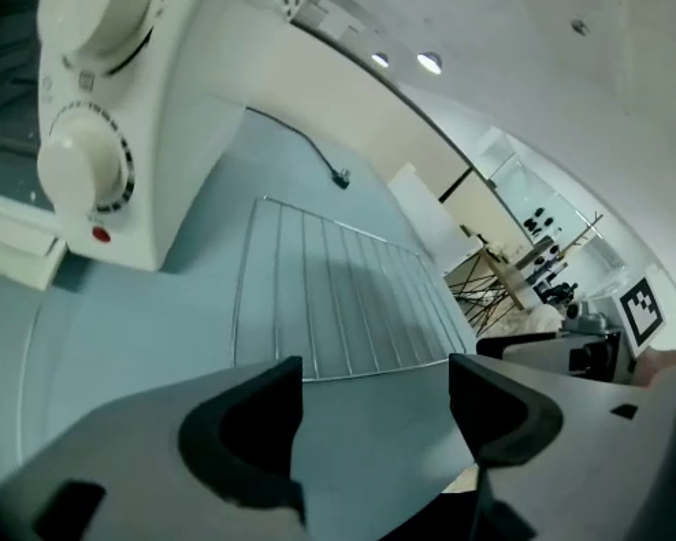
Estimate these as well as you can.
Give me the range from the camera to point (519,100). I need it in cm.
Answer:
Roughly 183.1 cm
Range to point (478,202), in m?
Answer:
Roughly 0.970 m
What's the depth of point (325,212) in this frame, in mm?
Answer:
Roughly 314 mm
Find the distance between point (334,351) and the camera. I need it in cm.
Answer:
Roughly 18.1 cm
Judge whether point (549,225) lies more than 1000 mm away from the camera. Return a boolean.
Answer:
True
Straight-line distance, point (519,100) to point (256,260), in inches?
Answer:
Roughly 166.1 in
